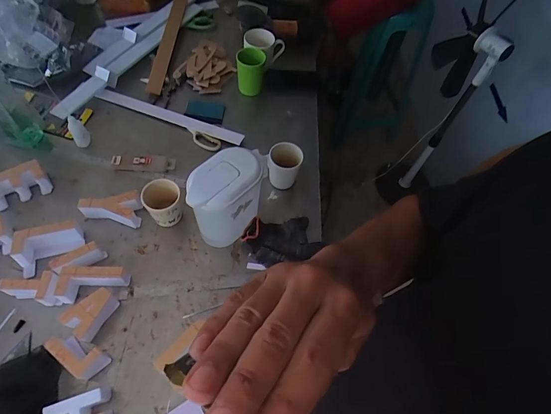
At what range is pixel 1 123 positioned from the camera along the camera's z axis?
2.606 ft

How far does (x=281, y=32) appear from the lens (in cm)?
116.8

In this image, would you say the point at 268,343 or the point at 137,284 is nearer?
the point at 268,343

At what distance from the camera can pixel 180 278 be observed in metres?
0.691

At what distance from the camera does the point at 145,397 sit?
0.584 metres

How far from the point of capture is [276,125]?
101.5 centimetres

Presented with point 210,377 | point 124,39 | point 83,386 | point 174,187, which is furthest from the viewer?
point 124,39

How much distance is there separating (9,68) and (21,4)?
22.1cm

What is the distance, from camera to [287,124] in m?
1.011

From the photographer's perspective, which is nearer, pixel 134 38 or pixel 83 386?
pixel 83 386

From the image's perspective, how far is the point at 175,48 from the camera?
1.155m

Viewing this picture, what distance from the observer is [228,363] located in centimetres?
16.1

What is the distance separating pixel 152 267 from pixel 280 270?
55.3 centimetres

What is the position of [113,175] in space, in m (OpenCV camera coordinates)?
(-0.386, -0.075, 0.827)

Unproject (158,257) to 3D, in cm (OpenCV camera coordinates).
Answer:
(-24.2, 10.3, 71.8)

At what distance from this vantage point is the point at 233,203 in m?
0.603

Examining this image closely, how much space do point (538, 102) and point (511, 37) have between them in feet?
1.258

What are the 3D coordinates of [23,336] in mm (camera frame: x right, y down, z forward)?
(-452, 233, 623)

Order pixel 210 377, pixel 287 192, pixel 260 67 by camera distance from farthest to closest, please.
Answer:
pixel 260 67 → pixel 287 192 → pixel 210 377

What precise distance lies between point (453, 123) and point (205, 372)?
1474 mm

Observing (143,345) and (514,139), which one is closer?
(143,345)

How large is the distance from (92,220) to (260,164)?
0.401 meters

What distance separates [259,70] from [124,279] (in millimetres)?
623
